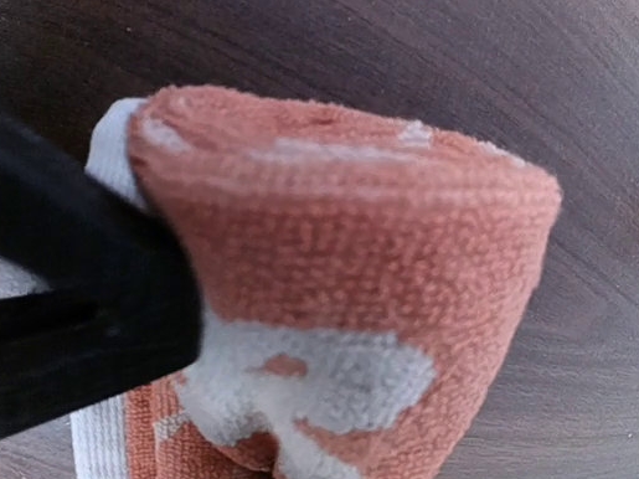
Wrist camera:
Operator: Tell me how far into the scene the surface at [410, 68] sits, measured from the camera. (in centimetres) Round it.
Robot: Approximately 11 cm.
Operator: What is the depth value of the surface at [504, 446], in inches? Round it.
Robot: Depth: 6 in.
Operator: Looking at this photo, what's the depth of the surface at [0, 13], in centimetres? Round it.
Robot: Its depth is about 7 cm.
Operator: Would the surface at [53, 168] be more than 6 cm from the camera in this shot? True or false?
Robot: false
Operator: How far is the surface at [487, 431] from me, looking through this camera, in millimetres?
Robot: About 138 mm from the camera.
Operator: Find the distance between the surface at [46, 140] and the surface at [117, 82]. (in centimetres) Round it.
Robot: Estimated: 2 cm.
